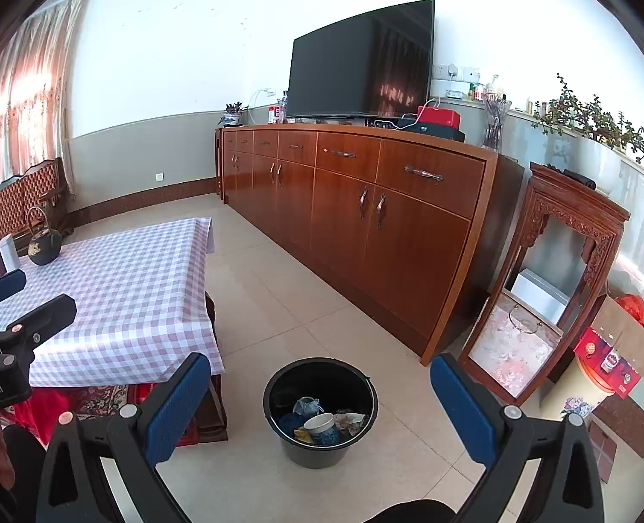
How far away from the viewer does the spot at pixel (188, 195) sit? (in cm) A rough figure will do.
I'd estimate 268 centimeters.

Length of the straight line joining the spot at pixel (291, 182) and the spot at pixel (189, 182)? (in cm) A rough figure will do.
Around 189 centimeters, point to point.

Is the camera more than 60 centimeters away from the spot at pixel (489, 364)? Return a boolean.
True

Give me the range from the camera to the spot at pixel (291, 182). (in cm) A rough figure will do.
About 138 centimeters.

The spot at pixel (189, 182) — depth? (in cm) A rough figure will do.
About 263 centimeters from the camera.

